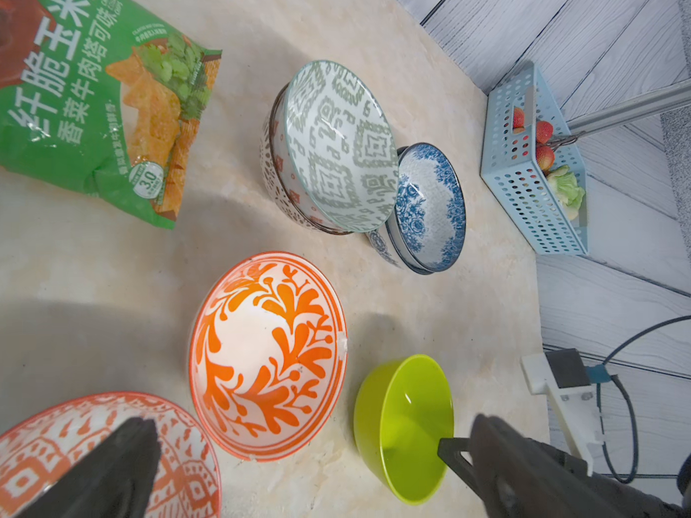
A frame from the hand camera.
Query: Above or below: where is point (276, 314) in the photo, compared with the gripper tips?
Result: above
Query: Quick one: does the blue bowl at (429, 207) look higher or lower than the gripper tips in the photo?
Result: higher
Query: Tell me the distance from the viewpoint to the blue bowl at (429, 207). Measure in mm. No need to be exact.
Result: 362
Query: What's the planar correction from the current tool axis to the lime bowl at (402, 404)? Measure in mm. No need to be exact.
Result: 100 right, 200 down
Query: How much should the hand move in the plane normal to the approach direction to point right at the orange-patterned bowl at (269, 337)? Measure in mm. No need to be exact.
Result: 23 left, 90 down
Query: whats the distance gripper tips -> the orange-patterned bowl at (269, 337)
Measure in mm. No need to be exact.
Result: 157
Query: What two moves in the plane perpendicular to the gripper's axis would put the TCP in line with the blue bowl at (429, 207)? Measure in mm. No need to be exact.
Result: 139 right, 54 down
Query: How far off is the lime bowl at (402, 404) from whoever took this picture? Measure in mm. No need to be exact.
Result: 327
